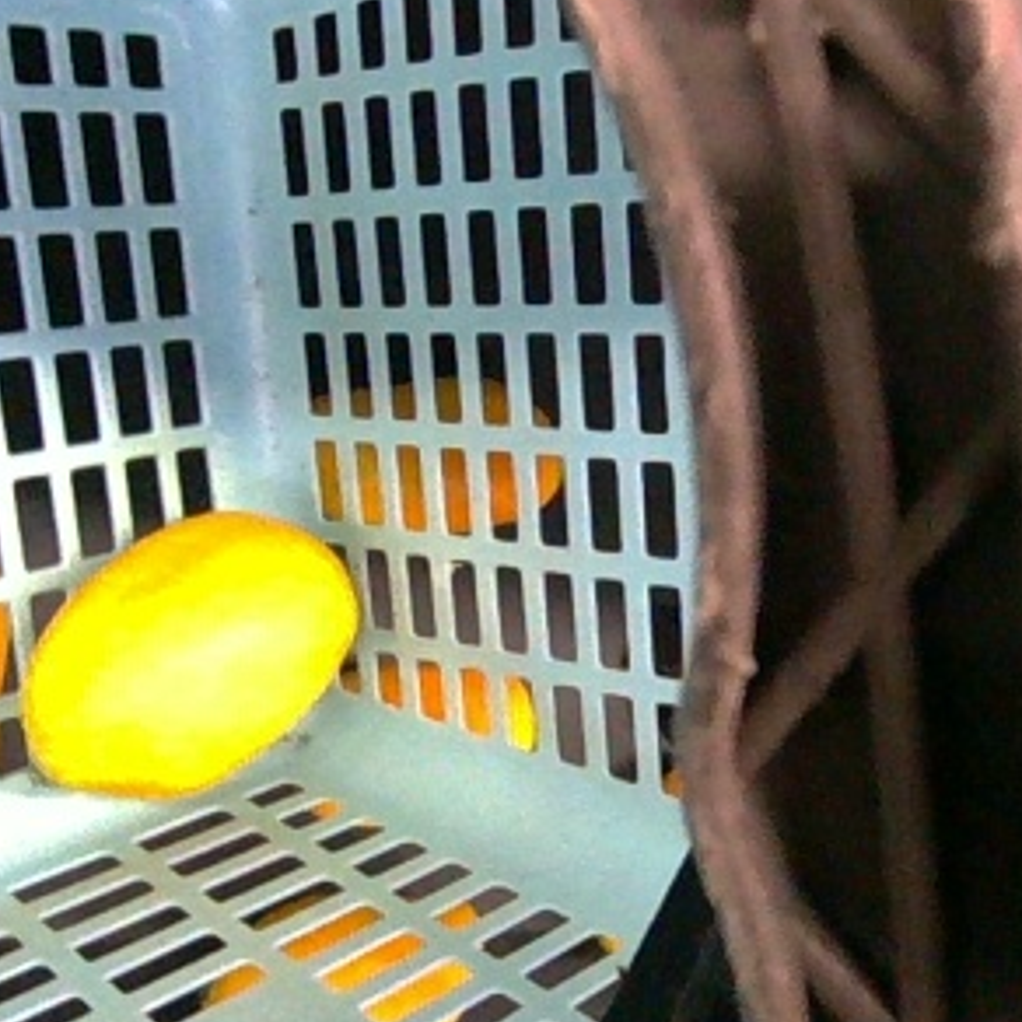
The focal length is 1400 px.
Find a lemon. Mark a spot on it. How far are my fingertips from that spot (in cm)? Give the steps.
Where the fingertips would meet: pixel (821, 817), depth ≈ 10.2 cm
Lemon: pixel (197, 656), depth ≈ 30.7 cm
Forward = object depth − fingertip depth = 30.7 − 10.2 = 20.5 cm
Right of the fingertips ≈ -11.9 cm
Down from the fingertips ≈ 0.8 cm
Total distance = √(forward² + right² + down²) = √(20.5² + (-11.9)² + 0.8²) = 23.7 cm
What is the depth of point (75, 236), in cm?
31.1
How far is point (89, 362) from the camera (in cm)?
31.5
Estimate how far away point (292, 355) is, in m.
0.34
